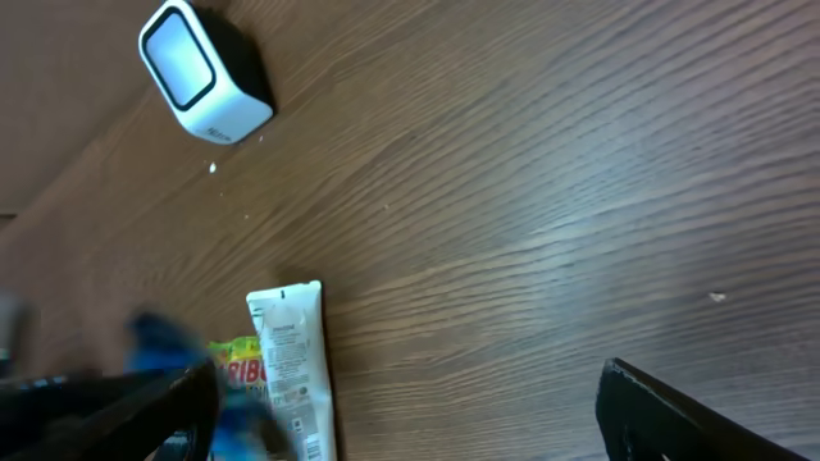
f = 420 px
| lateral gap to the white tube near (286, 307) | 12.0 cm to the left |
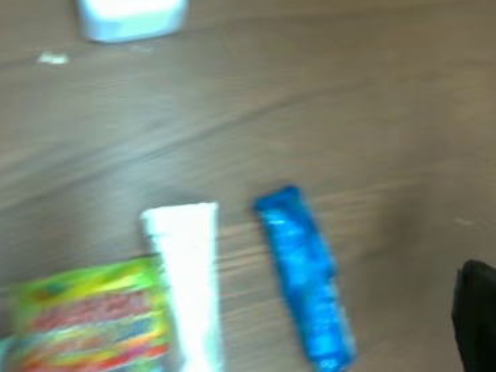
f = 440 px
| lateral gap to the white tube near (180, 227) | 3.4 cm to the left |
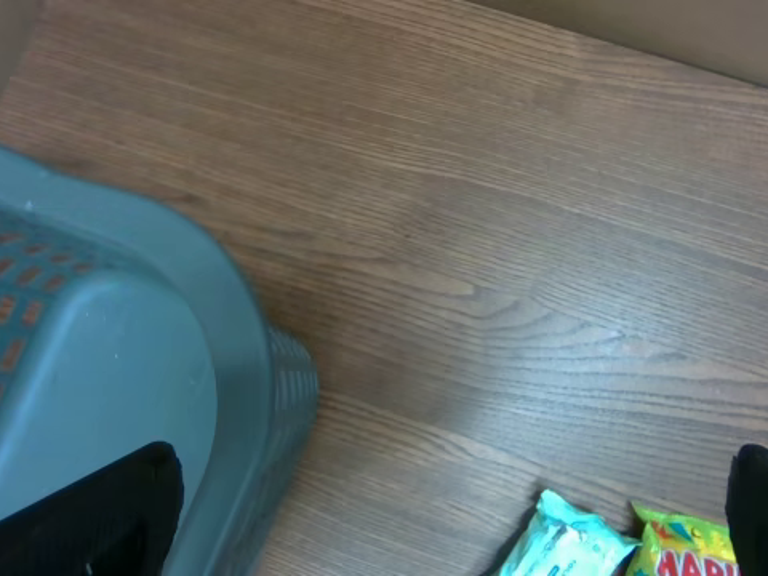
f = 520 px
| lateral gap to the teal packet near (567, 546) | 9.0 cm to the right |
